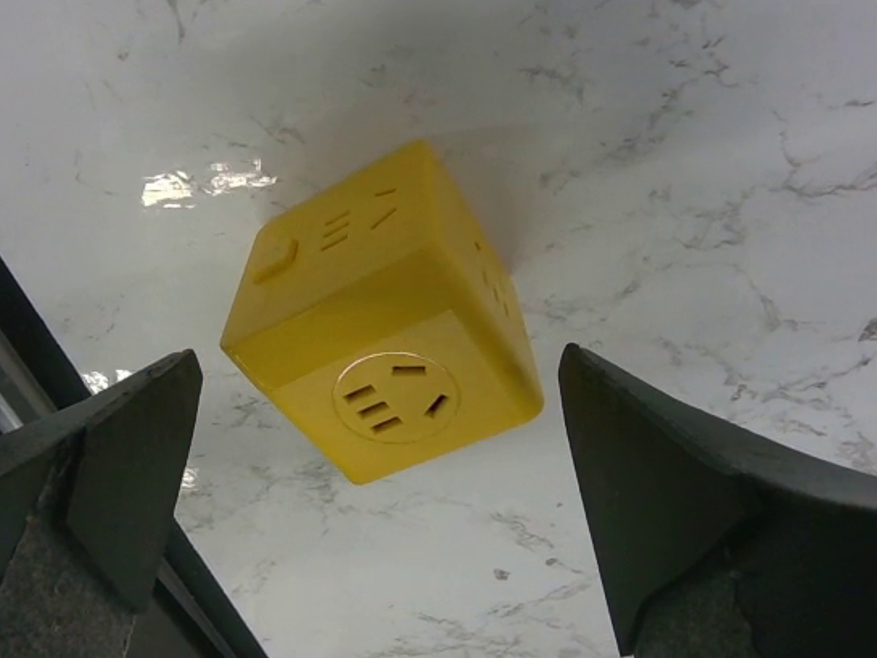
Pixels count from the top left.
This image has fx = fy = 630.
> does the yellow socket cube at [375, 322] fall within 3 cm of gripper tips
(Y/N)
Y.
